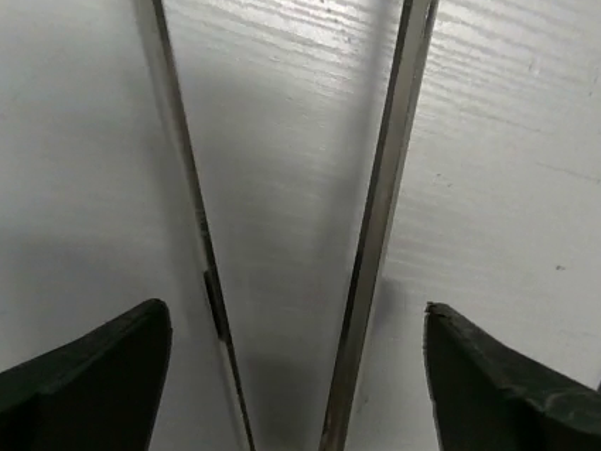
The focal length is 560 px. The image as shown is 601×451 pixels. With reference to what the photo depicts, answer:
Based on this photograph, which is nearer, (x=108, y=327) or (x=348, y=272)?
(x=108, y=327)

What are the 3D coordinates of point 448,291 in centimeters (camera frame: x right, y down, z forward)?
(4.5, 2.0, 16.8)

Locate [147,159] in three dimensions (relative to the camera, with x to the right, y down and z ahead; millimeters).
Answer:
(-40, -17, 147)

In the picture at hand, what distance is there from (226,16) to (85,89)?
0.130 ft

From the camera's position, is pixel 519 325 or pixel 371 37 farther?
pixel 519 325

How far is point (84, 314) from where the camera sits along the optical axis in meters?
0.16

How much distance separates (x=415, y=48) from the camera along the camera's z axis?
0.479 feet

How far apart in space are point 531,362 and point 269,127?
0.09 m

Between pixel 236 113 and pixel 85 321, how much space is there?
0.239 feet

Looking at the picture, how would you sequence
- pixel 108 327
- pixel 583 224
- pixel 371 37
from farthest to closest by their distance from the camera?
pixel 583 224 > pixel 371 37 > pixel 108 327

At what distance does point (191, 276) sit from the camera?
0.16 m

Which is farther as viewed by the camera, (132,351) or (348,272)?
(348,272)

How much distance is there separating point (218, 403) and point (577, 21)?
0.492 ft

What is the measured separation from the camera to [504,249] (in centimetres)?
16.6

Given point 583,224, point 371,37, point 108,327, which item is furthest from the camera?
point 583,224

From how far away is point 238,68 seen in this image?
0.471 ft

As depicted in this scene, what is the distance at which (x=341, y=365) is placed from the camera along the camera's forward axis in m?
0.17

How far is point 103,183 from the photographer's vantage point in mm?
148

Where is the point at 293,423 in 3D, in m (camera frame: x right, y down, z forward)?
(-0.002, 0.063, 0.175)

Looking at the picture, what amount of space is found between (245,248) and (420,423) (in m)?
0.08

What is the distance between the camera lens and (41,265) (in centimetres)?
15.2

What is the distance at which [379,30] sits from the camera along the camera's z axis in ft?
0.47
